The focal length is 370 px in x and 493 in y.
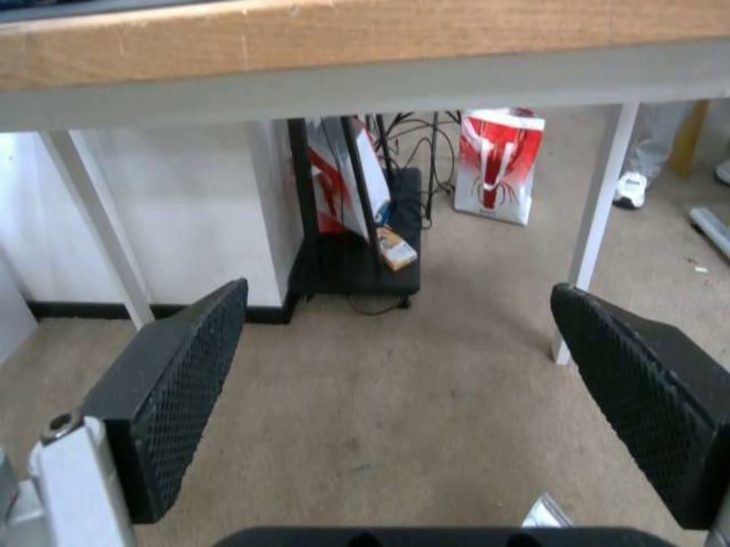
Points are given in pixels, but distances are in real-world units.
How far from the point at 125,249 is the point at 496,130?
1268 millimetres

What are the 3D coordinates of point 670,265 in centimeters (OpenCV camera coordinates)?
(100.7, -2.4, 121.4)

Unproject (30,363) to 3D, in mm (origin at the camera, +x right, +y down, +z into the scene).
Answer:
(-1050, 207, 1141)

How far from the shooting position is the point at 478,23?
15.3cm

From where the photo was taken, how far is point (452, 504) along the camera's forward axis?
30.05 inches

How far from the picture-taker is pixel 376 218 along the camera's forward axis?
135.0cm

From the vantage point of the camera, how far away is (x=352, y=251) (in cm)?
126.8

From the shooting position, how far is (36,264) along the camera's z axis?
1179 millimetres

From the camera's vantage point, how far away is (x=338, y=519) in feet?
2.489

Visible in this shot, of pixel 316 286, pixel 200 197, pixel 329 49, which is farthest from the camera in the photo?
pixel 316 286

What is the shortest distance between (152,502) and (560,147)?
85.56 inches

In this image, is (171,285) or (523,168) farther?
(523,168)

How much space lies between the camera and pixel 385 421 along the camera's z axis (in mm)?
909

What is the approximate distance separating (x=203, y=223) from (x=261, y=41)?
958mm

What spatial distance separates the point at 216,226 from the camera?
103.7 cm

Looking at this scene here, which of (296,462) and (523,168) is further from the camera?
(523,168)

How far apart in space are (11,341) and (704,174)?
270.1cm

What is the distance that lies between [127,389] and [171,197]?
107.1cm

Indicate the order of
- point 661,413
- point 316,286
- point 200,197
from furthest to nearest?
point 316,286 → point 200,197 → point 661,413

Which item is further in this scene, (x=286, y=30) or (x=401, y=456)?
(x=401, y=456)

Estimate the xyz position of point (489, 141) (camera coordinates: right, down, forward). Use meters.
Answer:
(0.453, -0.370, 1.363)

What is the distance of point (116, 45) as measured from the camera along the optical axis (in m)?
0.181

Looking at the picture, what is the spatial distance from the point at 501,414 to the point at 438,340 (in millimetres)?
241
